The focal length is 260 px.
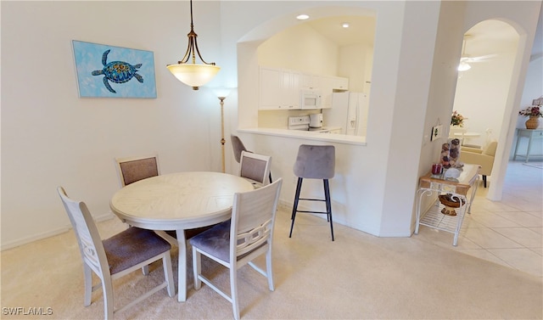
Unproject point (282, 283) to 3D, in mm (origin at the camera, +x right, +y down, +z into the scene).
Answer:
(86, 996, 2131)

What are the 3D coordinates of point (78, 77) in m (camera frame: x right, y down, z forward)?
(-2.00, -0.85, 2.72)

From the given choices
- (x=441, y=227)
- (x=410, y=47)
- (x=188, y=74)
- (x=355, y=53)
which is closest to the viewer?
(x=188, y=74)

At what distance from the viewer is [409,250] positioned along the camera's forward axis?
8.57ft

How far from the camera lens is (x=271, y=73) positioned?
433 centimetres

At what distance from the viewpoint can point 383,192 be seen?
109 inches

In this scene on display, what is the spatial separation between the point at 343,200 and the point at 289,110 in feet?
9.26

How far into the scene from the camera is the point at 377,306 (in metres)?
1.89

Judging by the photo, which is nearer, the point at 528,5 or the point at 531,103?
the point at 528,5

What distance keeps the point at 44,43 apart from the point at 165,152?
1.65m

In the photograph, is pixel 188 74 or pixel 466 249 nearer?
pixel 188 74

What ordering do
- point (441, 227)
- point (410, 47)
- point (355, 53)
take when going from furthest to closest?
point (355, 53), point (441, 227), point (410, 47)

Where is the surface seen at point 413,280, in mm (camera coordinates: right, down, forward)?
(1174, 995, 2174)

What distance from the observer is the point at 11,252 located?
2.51 meters

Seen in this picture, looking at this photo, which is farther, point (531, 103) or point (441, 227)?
point (531, 103)

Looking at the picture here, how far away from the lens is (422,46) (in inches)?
96.3

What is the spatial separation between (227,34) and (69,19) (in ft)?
6.28

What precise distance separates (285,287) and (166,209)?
110cm

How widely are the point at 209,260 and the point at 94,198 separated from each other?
1689mm

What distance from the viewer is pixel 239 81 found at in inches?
154

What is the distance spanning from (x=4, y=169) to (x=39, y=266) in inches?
38.1

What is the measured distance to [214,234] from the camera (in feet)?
6.46

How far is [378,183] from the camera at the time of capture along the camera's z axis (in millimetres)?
2793
